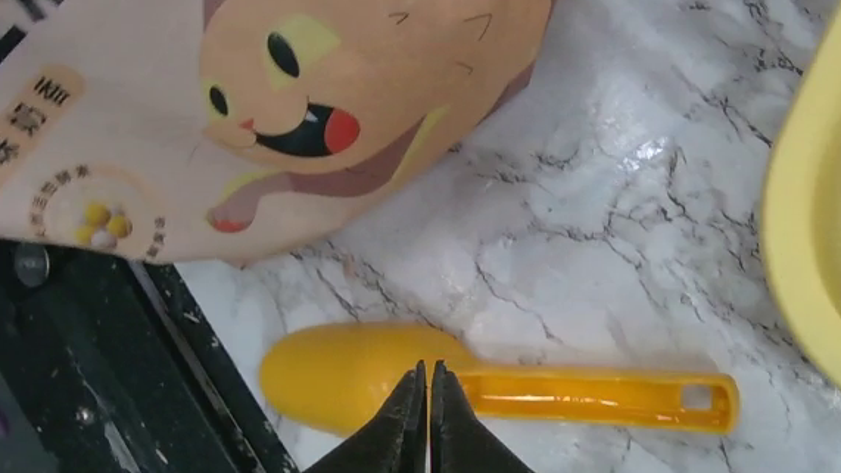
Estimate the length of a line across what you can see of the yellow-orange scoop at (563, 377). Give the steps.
Physical size ≈ 22.2 cm
Opposite edges: (261, 379), (728, 377)
Size in the image = √((728 - 261)² + (379 - 377)²) = 467 px
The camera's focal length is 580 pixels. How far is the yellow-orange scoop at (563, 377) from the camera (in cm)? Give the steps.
Depth = focal length × physical size / size in the image = 580 × 22.2 / 467 = 27.6 cm
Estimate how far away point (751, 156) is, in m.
0.233
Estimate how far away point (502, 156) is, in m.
0.265
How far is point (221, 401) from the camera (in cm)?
33.2
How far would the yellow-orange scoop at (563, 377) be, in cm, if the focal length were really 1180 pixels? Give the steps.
Depth = focal length × physical size / size in the image = 1180 × 22.2 / 467 = 56.1 cm
